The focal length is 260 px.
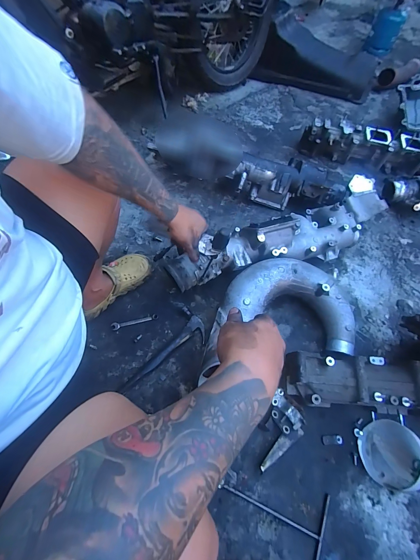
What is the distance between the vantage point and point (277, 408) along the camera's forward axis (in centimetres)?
69.5

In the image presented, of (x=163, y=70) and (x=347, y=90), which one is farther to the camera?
(x=347, y=90)

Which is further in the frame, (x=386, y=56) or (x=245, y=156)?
(x=386, y=56)

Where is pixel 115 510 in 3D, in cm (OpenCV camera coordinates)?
(-6.2, 15.1, 16.9)

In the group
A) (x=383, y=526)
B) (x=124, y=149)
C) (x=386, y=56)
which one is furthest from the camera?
(x=386, y=56)

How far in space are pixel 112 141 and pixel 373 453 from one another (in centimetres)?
90.9

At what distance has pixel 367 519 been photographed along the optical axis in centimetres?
60.3

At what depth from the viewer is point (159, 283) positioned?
87.1cm

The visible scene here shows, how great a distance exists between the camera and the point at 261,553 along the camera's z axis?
571 mm

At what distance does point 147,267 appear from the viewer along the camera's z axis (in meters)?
0.829

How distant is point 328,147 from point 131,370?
1.231 metres

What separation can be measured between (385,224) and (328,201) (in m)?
0.265

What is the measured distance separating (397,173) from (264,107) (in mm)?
734

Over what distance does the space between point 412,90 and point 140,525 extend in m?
1.883

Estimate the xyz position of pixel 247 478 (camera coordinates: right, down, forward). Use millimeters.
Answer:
(91, 490, 636)

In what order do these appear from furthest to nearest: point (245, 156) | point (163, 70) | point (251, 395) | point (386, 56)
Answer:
point (386, 56), point (163, 70), point (245, 156), point (251, 395)

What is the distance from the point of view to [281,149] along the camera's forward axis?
4.107 ft

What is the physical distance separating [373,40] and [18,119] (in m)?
2.415

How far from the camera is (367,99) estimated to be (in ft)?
4.819

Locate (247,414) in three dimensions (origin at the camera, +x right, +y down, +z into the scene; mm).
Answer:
(33, 119, 228)

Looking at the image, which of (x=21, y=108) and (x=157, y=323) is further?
(x=157, y=323)

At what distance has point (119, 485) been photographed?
0.179m

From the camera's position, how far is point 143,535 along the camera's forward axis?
0.168m
